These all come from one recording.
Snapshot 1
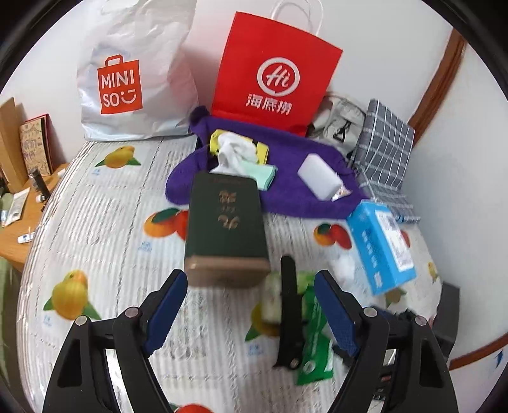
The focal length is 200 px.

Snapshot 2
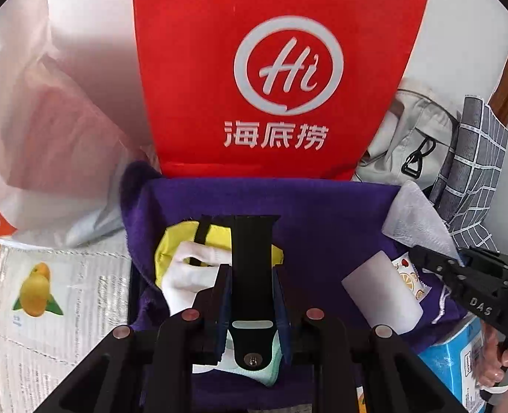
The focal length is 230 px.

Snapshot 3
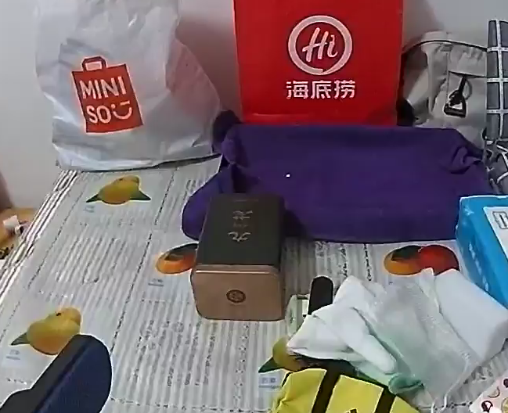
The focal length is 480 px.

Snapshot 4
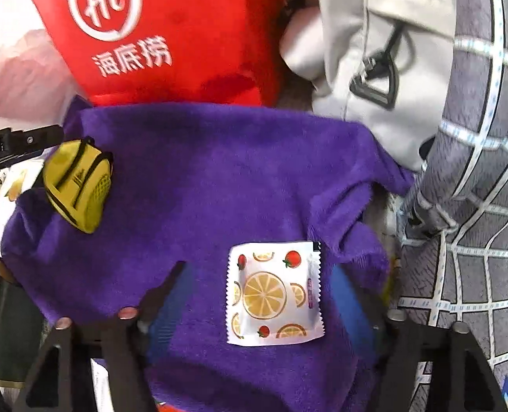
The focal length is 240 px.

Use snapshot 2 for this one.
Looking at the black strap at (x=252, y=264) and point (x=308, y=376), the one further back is point (x=308, y=376).
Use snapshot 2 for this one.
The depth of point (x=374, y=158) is 0.272 m.
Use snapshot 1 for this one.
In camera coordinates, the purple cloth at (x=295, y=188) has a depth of 0.345 m.
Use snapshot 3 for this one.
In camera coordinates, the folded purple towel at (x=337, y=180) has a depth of 0.625 m.
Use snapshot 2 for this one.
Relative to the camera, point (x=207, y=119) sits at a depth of 0.177 m.
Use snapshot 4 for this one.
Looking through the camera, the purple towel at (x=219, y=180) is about 0.188 m away.
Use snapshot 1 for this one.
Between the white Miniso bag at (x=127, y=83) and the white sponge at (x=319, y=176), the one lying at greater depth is the white sponge.
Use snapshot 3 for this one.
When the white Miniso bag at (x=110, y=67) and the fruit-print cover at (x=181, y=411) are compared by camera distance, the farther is the white Miniso bag.
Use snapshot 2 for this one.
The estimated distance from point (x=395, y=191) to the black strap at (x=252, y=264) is 0.250 m.
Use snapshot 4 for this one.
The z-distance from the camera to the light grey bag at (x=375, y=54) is 0.122 m.
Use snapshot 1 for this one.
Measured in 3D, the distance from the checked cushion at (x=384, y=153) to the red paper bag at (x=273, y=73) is 0.346 m.
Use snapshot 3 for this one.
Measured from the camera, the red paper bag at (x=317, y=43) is 0.619 m away.
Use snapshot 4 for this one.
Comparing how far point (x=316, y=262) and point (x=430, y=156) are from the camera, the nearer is point (x=430, y=156).
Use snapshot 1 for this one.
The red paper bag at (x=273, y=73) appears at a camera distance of 0.296 m.
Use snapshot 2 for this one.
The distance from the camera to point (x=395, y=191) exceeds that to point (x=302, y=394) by 0.142 m.
